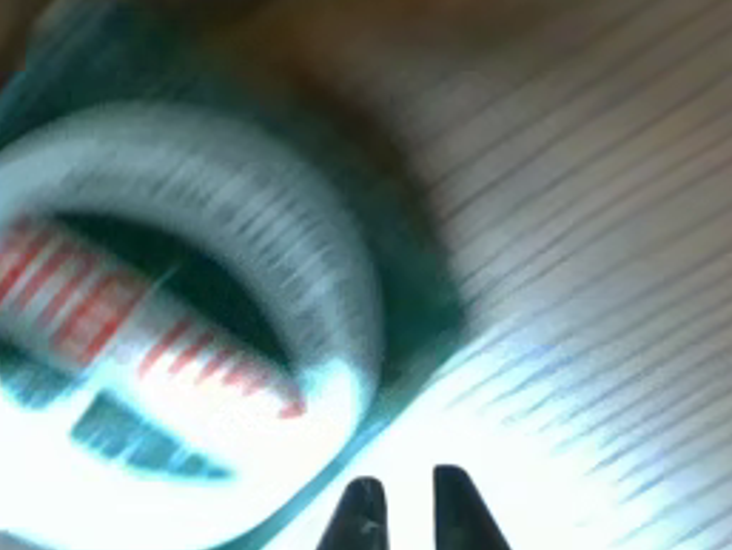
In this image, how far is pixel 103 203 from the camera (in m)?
0.12

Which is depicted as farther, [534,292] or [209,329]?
[534,292]

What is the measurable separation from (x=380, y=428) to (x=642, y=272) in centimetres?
4.7

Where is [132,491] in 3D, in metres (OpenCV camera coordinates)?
(-0.031, 0.028, 0.123)

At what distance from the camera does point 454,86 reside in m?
0.13

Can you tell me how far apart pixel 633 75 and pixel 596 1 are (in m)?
0.01

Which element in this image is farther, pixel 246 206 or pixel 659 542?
pixel 659 542

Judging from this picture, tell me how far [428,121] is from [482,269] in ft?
0.08

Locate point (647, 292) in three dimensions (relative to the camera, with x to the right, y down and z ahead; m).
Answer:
(0.044, 0.002, 0.142)

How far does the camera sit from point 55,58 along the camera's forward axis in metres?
0.12

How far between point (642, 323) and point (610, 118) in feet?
0.11

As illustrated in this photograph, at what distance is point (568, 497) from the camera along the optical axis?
0.497 ft

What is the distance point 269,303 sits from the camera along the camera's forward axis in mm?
118

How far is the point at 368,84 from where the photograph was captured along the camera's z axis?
13.0 centimetres

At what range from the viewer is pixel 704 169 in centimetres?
13.7

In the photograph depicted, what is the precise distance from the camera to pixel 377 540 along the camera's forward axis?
8.2 cm

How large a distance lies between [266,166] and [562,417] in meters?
0.06

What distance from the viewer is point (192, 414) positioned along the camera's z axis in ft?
0.39

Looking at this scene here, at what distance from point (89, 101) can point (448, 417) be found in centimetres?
7.1

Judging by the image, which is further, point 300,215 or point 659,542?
point 659,542

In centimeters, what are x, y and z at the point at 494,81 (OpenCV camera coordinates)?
(1.8, -2.8, 13.2)
